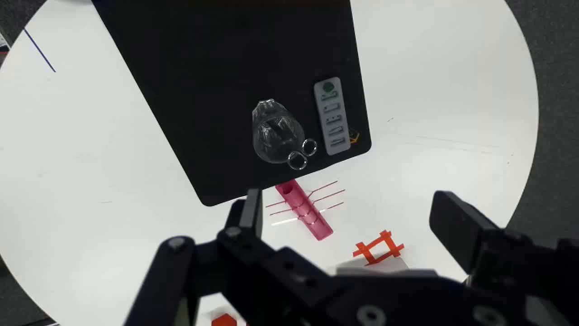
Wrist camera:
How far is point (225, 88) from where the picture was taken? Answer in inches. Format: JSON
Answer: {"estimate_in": 21.0}
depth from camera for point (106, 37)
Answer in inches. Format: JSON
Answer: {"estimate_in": 18.5}
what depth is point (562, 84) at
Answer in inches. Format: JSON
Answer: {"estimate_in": 63.0}
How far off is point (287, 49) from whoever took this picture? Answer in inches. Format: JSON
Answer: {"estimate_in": 20.5}
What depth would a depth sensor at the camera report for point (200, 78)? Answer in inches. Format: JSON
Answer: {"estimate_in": 20.4}
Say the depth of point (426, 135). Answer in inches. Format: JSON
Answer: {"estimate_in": 25.8}
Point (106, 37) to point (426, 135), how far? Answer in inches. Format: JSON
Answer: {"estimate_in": 24.1}
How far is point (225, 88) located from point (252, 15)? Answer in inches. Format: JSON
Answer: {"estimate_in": 4.9}
